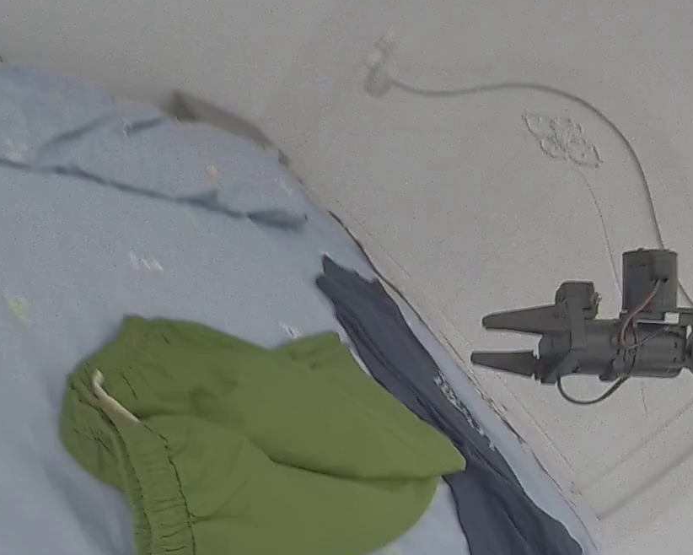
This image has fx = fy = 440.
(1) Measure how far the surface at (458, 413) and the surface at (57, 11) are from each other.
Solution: Straight line: 169.1 centimeters.
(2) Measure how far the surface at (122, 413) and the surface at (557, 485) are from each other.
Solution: Straight line: 88.0 centimeters.
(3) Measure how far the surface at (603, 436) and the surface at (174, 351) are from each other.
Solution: Straight line: 85.5 centimeters.
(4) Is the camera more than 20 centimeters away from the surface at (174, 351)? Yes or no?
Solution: yes
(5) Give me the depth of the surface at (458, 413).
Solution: The depth is 75.2 centimeters.
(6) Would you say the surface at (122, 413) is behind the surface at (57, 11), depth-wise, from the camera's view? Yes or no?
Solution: no
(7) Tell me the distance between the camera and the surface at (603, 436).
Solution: I'd say 81.1 centimeters.
